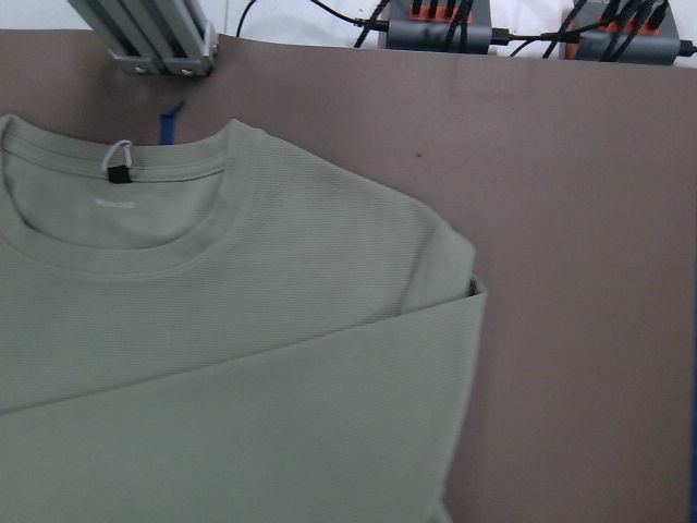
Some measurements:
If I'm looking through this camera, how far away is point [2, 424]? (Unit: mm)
The camera is 345 millimeters from point [2, 424].
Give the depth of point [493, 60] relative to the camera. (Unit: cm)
Roughly 38.0 centimeters from the viewpoint.
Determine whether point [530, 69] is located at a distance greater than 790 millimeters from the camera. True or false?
false
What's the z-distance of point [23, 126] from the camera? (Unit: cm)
Somewhere near 36.4 centimeters.
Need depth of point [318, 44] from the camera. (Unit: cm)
The camera is 47.9 centimeters from point [318, 44].
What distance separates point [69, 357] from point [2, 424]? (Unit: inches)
The distance is about 2.4 inches.
